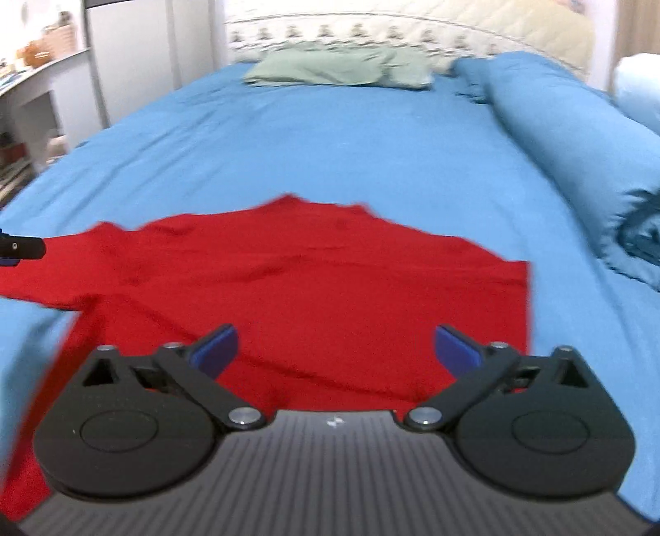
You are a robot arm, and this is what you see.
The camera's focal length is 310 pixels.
* **depth reading for the cream headboard @ <412, 32>:** 98.4 centimeters.
* **the rolled blue duvet @ <578, 136> z-depth:** 38.1 centimeters.
* **camera proximity the point at <522, 176> vs the green pillow @ <342, 66>:** The point at <522, 176>.
* **camera-to-point at <330, 315> distance:** 27.1 centimeters.
* **larger camera distance the point at <241, 156> or the point at <585, 376>:** The point at <241, 156>.
* **depth at the point at <200, 272>:** 30.8 centimeters.
